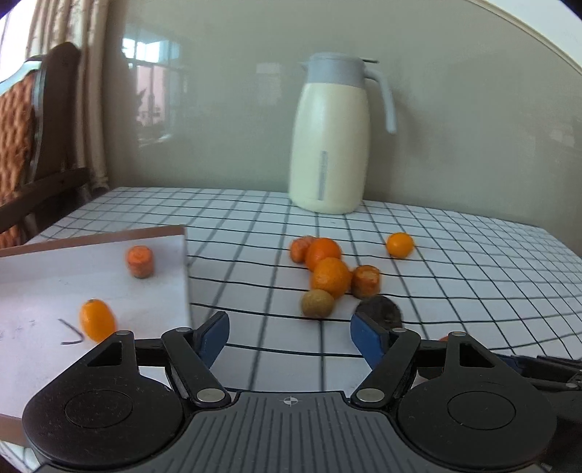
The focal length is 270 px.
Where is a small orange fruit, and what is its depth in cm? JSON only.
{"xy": [399, 243], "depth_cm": 31.7}
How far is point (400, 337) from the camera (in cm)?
9.1
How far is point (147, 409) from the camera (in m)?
0.05
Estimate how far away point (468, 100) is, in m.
0.44
